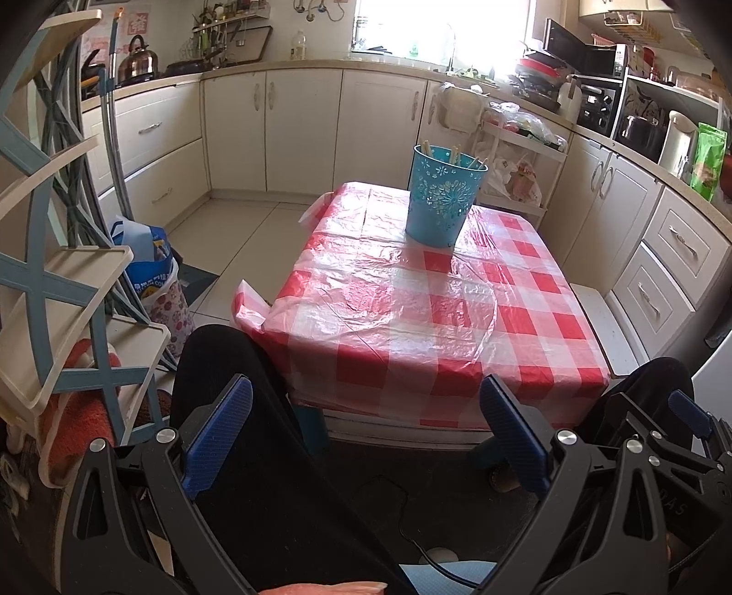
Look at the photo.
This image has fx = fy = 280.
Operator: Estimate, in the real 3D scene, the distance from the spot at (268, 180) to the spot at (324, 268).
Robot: 1209 millimetres
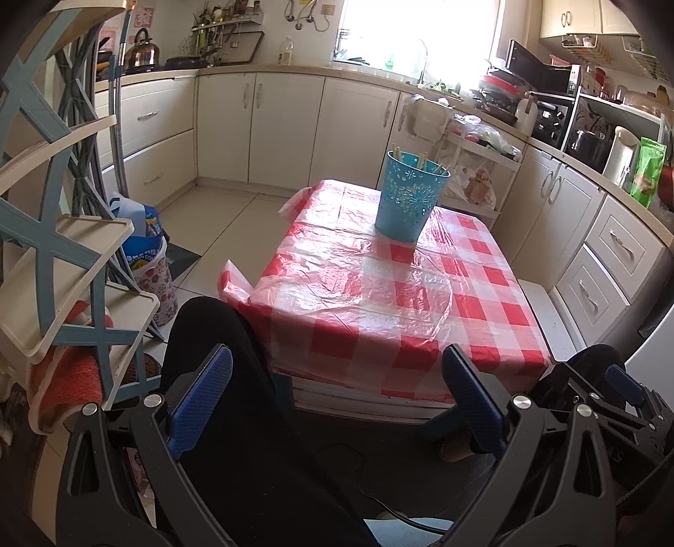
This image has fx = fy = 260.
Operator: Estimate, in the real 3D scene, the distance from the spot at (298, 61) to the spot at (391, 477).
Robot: 2193 millimetres
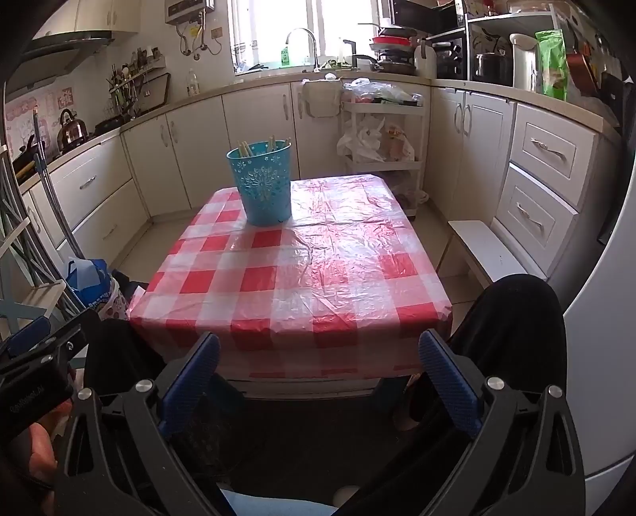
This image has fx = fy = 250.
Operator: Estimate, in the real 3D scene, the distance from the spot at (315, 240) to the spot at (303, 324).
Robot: 191 millimetres
